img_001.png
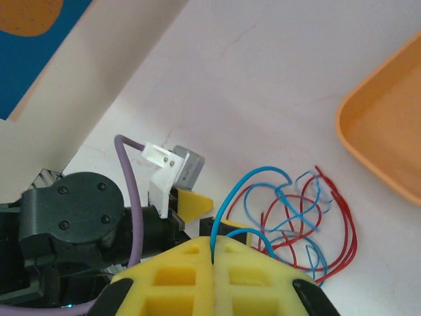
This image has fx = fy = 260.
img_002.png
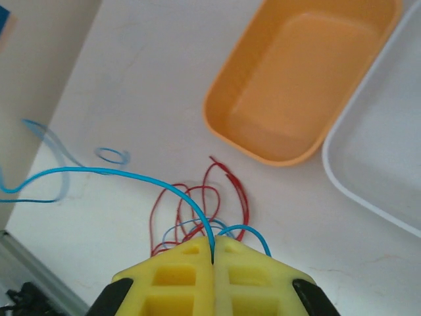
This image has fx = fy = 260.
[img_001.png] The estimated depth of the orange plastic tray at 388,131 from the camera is thirty-two centimetres.
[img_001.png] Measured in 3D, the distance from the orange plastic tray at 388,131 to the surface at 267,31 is twenty-seven centimetres.
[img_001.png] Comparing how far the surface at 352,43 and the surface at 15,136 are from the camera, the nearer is the surface at 352,43.
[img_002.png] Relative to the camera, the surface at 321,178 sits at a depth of thirty-two centimetres.
